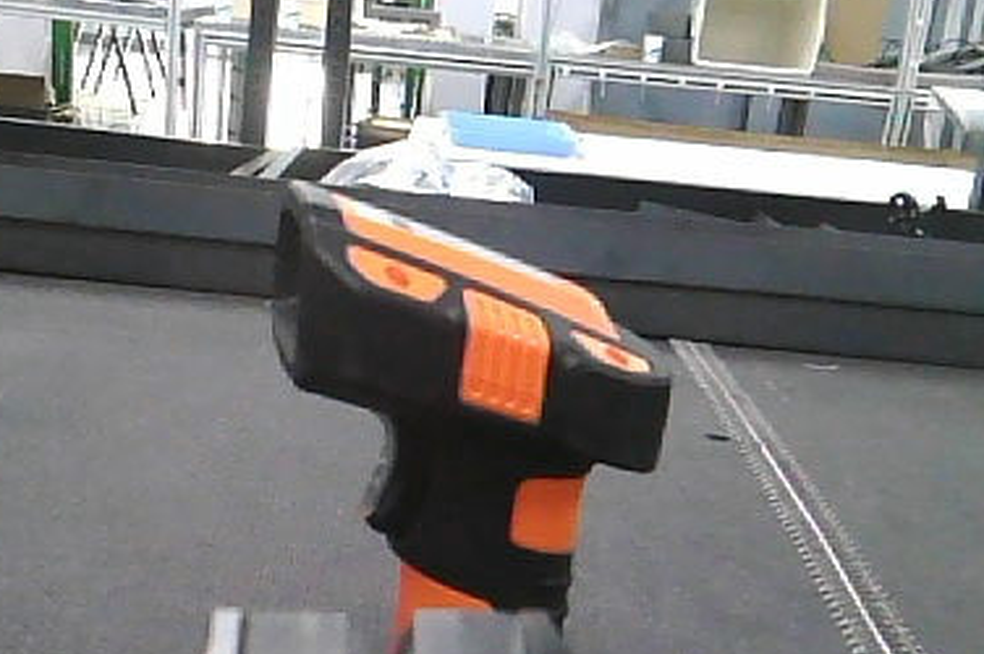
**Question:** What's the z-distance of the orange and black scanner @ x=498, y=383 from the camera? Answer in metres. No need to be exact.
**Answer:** 0.29

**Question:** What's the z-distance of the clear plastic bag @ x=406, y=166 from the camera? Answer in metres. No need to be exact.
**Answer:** 1.70

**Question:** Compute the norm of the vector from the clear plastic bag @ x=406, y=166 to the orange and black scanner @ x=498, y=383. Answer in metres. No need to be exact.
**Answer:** 1.43

